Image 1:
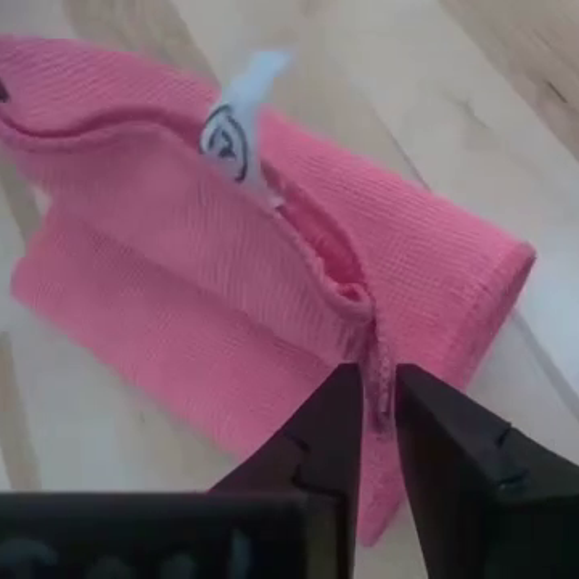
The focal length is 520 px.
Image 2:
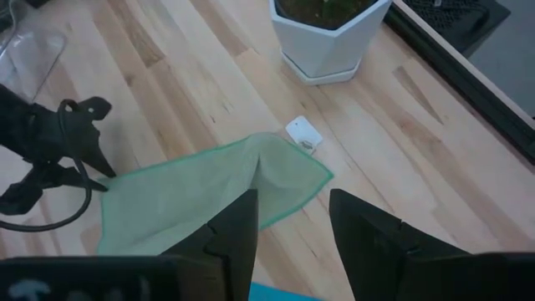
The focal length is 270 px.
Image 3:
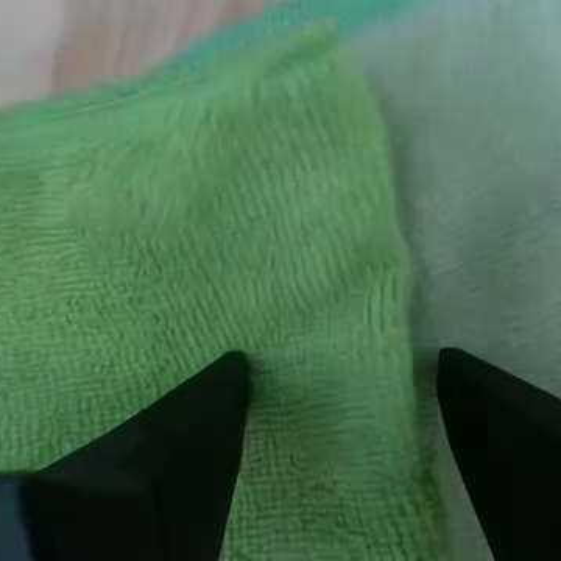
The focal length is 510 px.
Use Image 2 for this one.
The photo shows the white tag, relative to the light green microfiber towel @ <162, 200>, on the right.
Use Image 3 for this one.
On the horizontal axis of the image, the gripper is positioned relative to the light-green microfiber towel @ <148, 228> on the right.
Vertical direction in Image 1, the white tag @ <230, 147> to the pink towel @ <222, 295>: down.
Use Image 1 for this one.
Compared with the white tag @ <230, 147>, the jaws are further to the right in the image.
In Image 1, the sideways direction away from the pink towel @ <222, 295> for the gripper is right.
